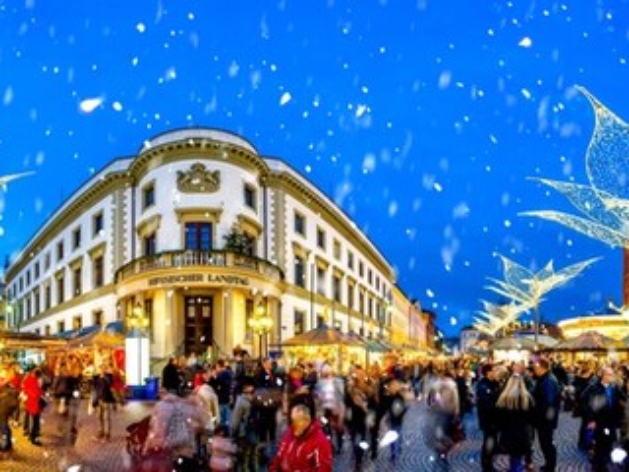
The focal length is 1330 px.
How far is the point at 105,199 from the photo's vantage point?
56.7 metres

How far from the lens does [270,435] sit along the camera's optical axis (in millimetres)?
18332

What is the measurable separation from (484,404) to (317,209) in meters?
45.8

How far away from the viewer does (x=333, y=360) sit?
4457cm

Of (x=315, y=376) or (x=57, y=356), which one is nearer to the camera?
(x=315, y=376)

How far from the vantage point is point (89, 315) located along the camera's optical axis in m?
59.7

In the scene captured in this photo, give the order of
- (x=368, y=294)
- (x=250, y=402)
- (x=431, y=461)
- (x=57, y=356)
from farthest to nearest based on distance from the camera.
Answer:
(x=368, y=294), (x=57, y=356), (x=431, y=461), (x=250, y=402)

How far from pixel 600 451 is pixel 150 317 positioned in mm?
37459

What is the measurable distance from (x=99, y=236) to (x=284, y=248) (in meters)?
8.17

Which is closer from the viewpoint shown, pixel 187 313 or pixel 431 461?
pixel 431 461

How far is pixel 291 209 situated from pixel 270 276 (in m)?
4.96

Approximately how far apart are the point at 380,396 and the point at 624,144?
296 inches

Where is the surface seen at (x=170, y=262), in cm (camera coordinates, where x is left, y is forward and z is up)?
(507, 4935, -95)

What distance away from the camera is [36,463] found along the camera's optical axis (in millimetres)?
18125

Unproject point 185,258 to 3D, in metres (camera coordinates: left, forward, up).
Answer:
(4.52, 49.28, -0.81)

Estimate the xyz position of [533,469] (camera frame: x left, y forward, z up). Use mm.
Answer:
(-2609, 15803, -2803)

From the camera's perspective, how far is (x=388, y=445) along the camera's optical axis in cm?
1900

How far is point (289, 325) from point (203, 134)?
343 inches

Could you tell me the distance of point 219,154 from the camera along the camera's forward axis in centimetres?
5091

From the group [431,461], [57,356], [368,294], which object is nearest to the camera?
[431,461]

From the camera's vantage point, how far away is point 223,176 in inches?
2017

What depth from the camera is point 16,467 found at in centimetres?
1756

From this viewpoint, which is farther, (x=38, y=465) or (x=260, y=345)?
(x=260, y=345)
